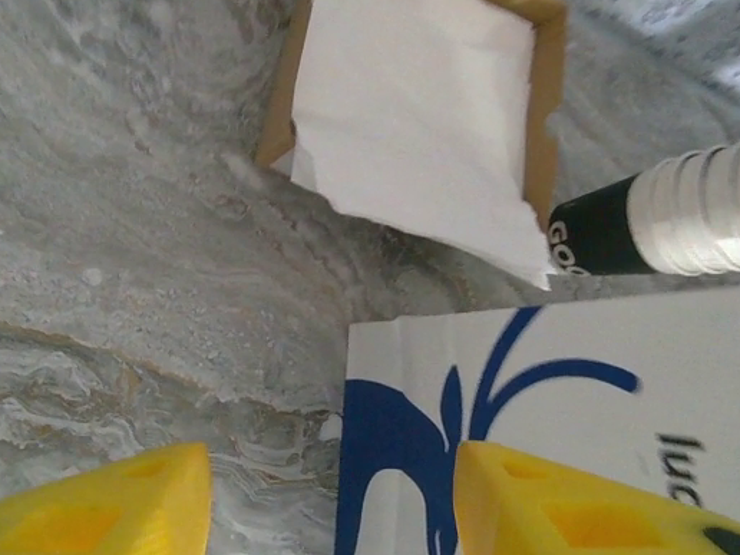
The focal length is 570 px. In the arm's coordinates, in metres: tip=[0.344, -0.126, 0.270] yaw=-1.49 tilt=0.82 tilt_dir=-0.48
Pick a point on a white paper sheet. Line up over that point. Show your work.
White paper sheet: pixel (410, 111)
Going straight down, the gripper lands at: (107, 414)
Error right in the picture ≈ 0.182 m
Error up in the picture ≈ 0.209 m
Picture right, in the arm's axes = (cos(yaw), sin(yaw)) = (cos(-1.49), sin(-1.49)) = (0.081, -0.997)
Picture up, in the arm's axes = (-sin(yaw), cos(yaw)) = (0.997, 0.081)
Move = error right × picture right + error up × picture up = 0.182 × (0.081, -0.997) + 0.209 × (0.997, 0.081) = (0.223, -0.165) m
New position = tip + move = (0.344, -0.126) + (0.223, -0.165) = (0.567, -0.291) m
Length of the move = √(0.223² + (-0.165)²) = 0.277 m
Lined up already (within 0.02 m)? 0.277 ≥ 0.02, so no
